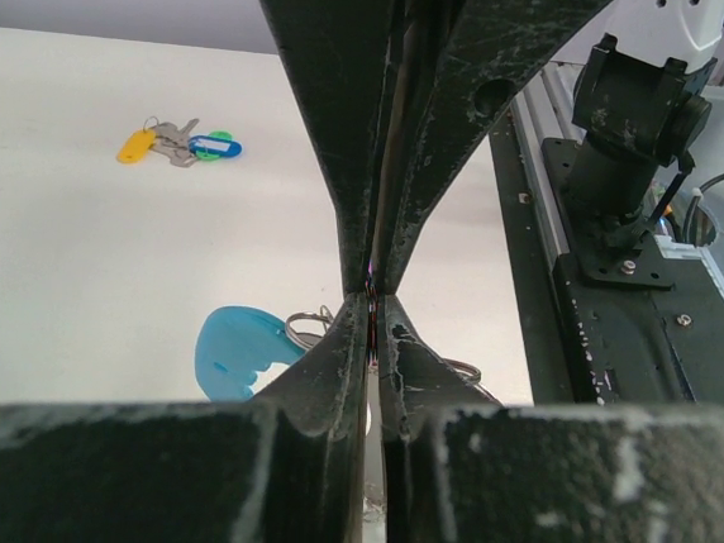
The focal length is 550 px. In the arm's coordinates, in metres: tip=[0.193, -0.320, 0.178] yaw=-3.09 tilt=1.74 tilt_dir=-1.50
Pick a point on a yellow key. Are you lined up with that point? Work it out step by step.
Yellow key: pixel (136, 149)
Going straight down, the gripper lands at: (372, 307)
Error right in the picture ≈ -0.206 m
Error up in the picture ≈ 0.324 m
Picture right, in the arm's axes = (cos(yaw), sin(yaw)) = (cos(-3.09), sin(-3.09)) = (-0.999, -0.052)
Picture up, in the arm's axes = (-sin(yaw), cos(yaw)) = (0.052, -0.999)
Move = error right · picture right + error up · picture up = -0.206 · (-0.999, -0.052) + 0.324 · (0.052, -0.999) = (0.223, -0.313) m
New position = tip + move = (0.193, -0.320) + (0.223, -0.313) = (0.416, -0.633) m
Distance to move = √(0.223² + (-0.313)²) = 0.384 m
Lined up (within 0.02 m)? 0.384 ≥ 0.02, so no
